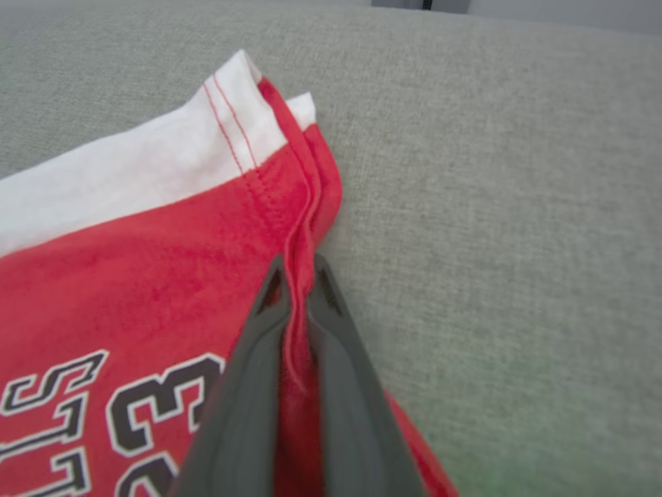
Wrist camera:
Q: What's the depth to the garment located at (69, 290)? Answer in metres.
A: 0.088m.
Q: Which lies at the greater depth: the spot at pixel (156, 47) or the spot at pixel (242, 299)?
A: The spot at pixel (156, 47).
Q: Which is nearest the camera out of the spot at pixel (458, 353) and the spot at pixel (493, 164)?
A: The spot at pixel (458, 353).
